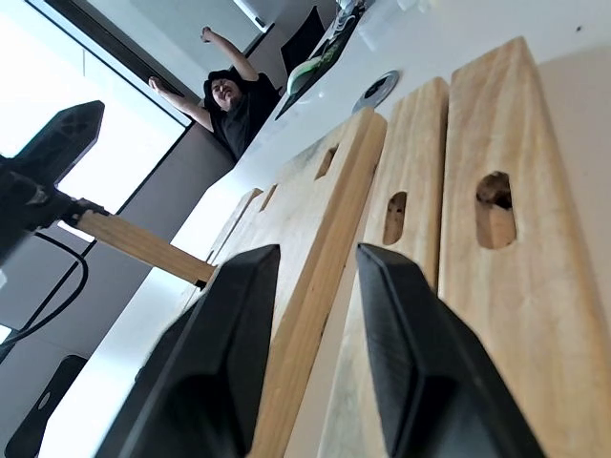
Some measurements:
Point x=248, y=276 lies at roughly 7.3 centimeters from the camera.
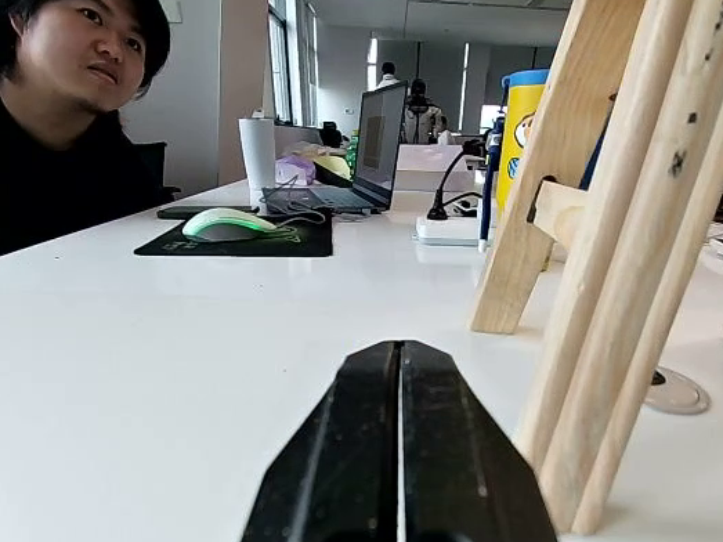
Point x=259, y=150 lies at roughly 114.7 centimeters from the camera.
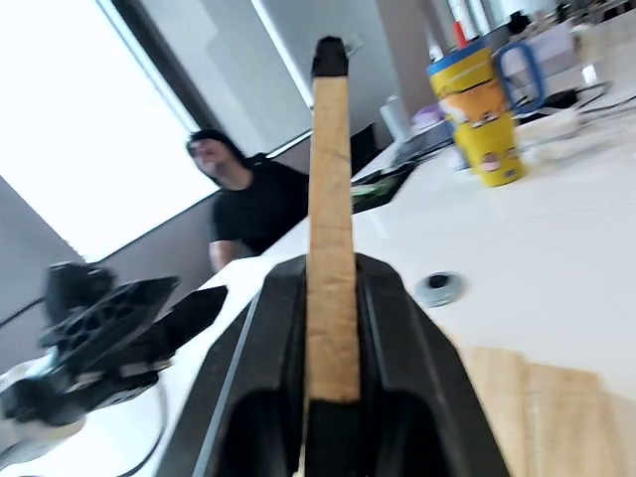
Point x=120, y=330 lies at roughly 17.8 centimeters from the camera.
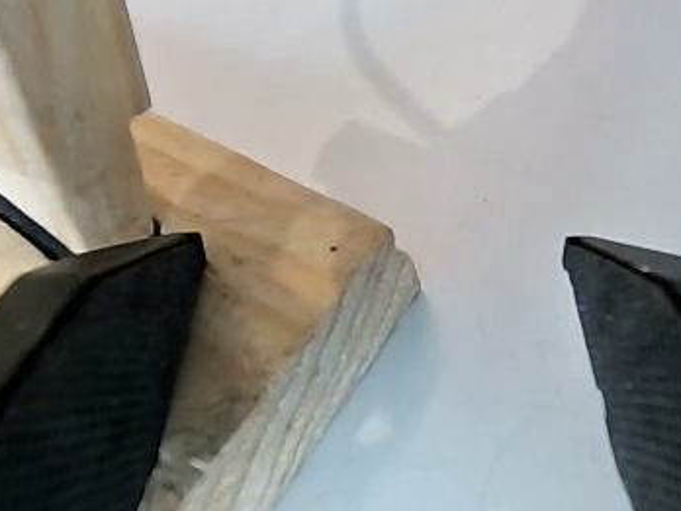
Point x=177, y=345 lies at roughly 9.5 centimeters from the camera.
